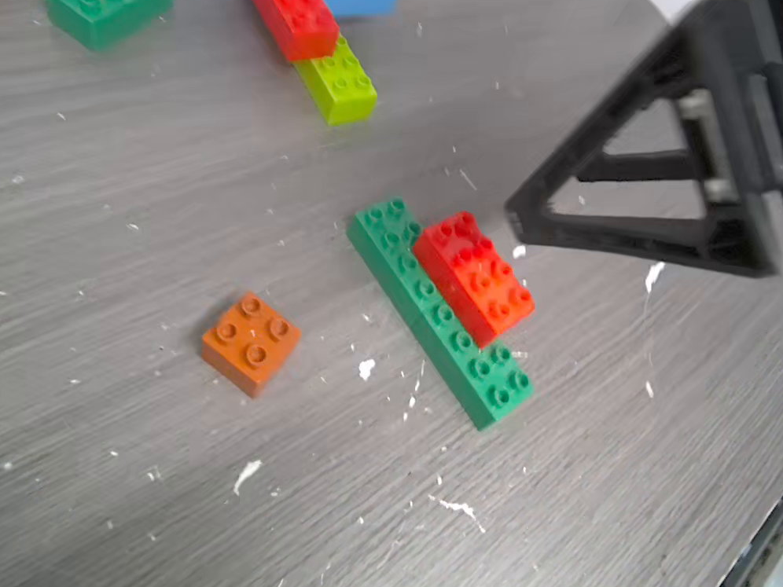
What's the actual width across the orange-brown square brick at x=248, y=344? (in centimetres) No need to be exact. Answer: 3
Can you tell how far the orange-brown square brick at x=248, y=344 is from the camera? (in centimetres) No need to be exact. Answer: 23
